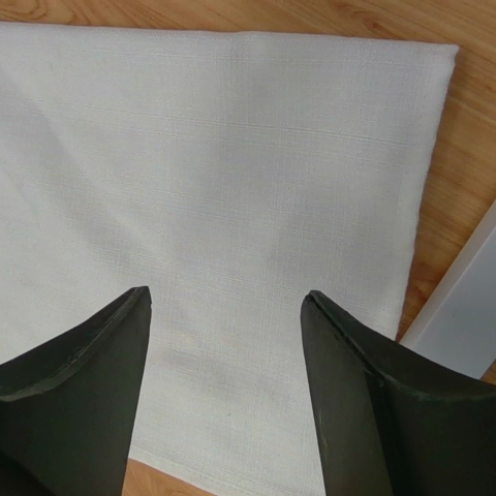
the white cloth napkin at 42,165 offset from gripper (L/R):
10.7 centimetres left
TCP advance needed to reach the white cloth napkin at 42,165:
12.0 centimetres
